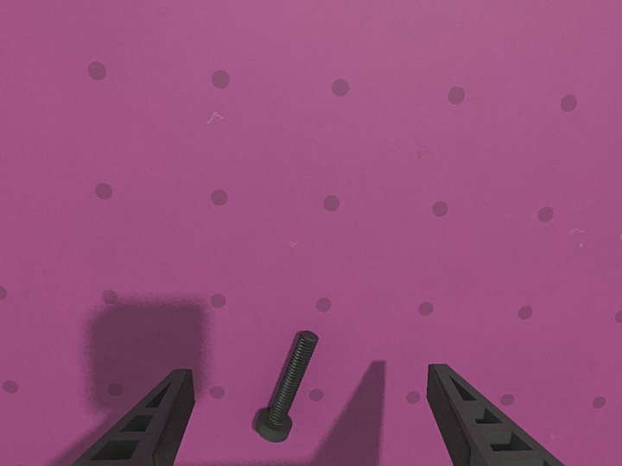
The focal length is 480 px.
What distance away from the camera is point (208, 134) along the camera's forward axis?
0.178 metres

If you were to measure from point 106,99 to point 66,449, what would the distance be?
155 millimetres

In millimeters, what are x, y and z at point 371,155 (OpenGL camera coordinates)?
(23, 30, -184)

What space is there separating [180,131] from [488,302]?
0.144m

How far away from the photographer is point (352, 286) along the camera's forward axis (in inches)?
7.81

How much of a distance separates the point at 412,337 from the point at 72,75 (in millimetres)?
168

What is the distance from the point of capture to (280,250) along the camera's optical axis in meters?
0.193

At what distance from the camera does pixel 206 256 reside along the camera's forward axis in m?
0.192

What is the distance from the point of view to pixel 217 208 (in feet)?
0.612

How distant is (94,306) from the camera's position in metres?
0.195

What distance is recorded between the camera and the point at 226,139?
0.179 meters

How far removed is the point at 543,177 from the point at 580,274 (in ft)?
0.155

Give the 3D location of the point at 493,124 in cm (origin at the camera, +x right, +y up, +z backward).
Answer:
(7.0, 4.1, -18.2)

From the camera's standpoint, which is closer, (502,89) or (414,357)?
(502,89)

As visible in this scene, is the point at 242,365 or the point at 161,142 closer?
the point at 161,142

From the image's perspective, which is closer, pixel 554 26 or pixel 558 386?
pixel 554 26

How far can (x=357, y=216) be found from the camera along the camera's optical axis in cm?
19.0

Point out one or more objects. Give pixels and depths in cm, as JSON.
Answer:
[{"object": "bolt", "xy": [276, 415], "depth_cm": 20.2}]
